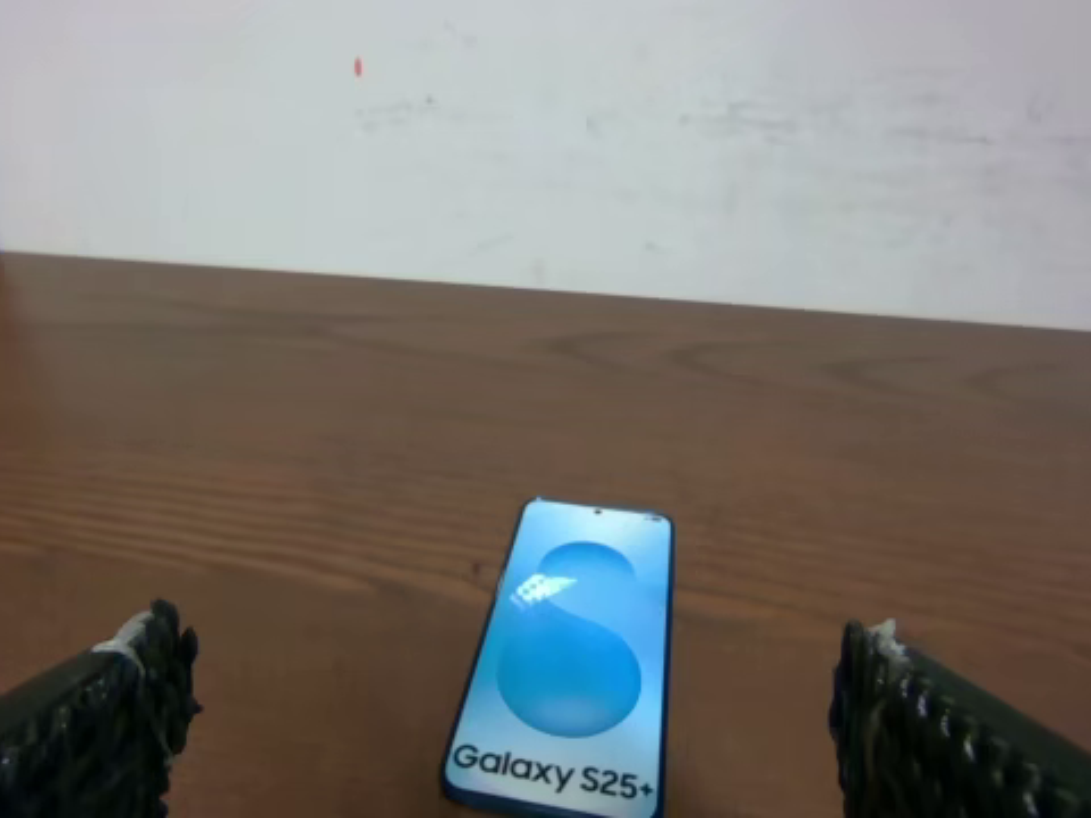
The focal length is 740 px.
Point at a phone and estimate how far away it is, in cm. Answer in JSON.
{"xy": [555, 739], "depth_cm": 26.1}
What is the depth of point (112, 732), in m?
0.085
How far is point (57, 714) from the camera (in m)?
0.075
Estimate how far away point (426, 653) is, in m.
0.302
